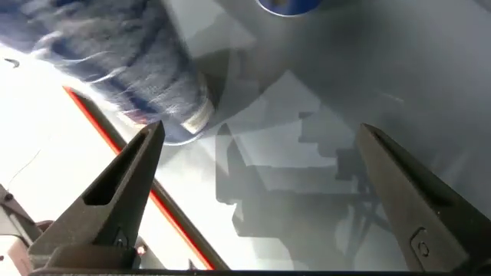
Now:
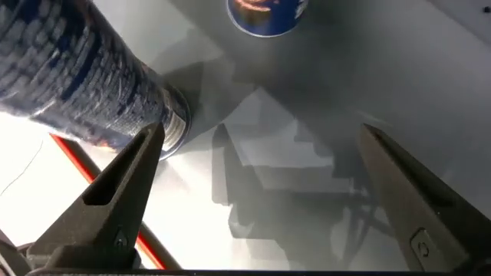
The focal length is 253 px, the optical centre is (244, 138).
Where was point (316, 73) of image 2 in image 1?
[335, 53]
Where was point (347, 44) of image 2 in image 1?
[366, 26]
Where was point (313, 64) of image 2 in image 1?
[332, 44]
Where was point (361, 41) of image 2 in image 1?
[380, 22]
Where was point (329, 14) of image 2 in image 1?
out of view
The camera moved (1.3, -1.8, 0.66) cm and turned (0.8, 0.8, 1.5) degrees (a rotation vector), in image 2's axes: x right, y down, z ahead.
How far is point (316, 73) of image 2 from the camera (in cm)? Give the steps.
Match in image 1: (335, 53)
Lens distortion: small
With the camera's turn undone = (335, 53) rotated by (-0.8, -0.8, -1.5) degrees = (328, 55)
Shift in y = 55 - 73 = -18 px
Pixels from centre = 55 - 138 = -83 px
Depth = (focal length * move down - pixels from centre * move ahead) / shift = (253 * (-1.8) - (-83) * 0.66) / (-18) = (-455.4 - (-54.78)) / (-18) = -400.62 / (-18) = 22.3 cm
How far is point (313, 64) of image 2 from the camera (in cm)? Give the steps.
Match in image 1: (332, 44)
Lens distortion: small
With the camera's turn undone = (332, 44) rotated by (-0.8, -0.8, -1.5) degrees = (325, 46)
Shift in y = 46 - 64 = -18 px
Pixels from centre = 46 - 138 = -92 px
Depth = (focal length * move down - pixels from centre * move ahead) / shift = (253 * (-1.8) - (-92) * 0.66) / (-18) = (-455.4 - (-60.72)) / (-18) = -394.68 / (-18) = 21.9 cm
